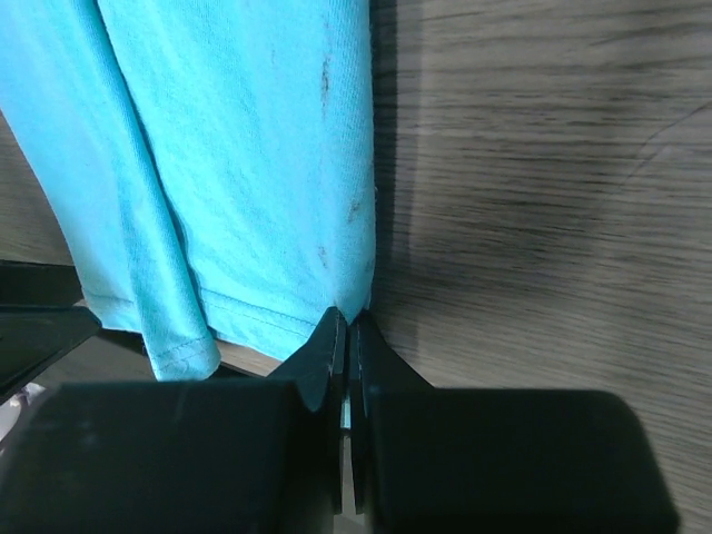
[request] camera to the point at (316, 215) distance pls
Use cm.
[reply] 12.8 centimeters
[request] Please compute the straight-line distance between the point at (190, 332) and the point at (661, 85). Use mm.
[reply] 175 millimeters
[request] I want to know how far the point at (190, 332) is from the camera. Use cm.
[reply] 18.4 centimeters
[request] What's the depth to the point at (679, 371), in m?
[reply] 0.106 meters
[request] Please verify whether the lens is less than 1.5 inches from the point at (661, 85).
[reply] no
